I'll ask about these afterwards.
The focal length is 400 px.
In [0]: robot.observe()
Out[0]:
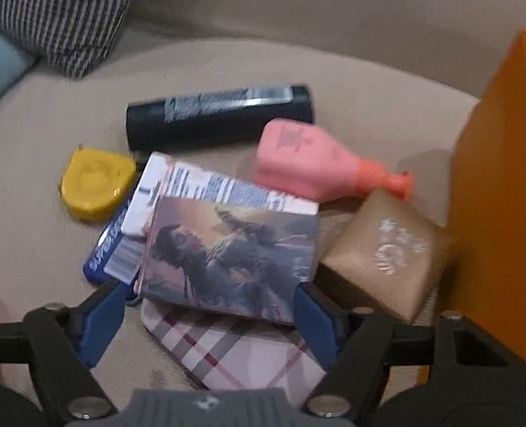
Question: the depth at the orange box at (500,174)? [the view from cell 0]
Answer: about 7.1 inches

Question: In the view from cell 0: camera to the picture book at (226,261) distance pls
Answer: about 7.8 inches

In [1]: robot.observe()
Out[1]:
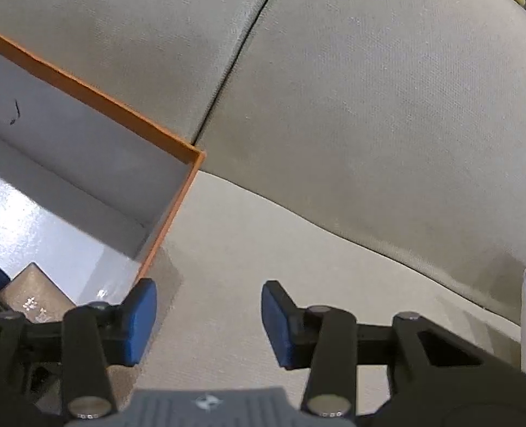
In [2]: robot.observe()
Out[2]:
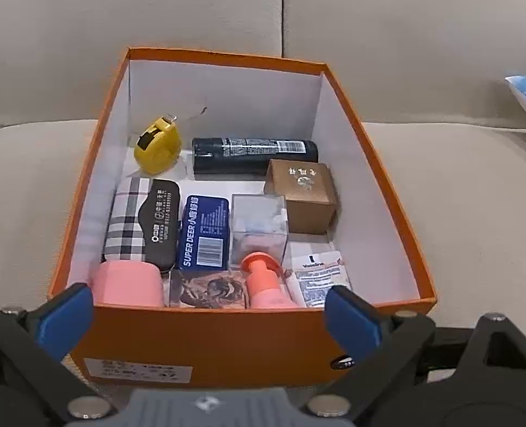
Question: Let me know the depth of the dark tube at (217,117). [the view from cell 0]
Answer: about 10.7 inches

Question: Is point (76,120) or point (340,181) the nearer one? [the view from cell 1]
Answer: point (76,120)

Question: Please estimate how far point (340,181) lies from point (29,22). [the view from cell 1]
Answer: about 13.2 inches

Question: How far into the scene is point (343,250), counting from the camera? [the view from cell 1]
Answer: about 15.6 inches

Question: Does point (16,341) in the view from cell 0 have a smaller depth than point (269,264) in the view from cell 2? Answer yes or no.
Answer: yes

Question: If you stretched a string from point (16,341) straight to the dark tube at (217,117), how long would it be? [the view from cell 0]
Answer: about 8.6 inches

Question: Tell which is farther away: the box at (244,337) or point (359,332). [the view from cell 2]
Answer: the box at (244,337)

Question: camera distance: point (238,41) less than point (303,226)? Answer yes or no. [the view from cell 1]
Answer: yes

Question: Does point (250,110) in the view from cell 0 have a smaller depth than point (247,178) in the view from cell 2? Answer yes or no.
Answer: yes

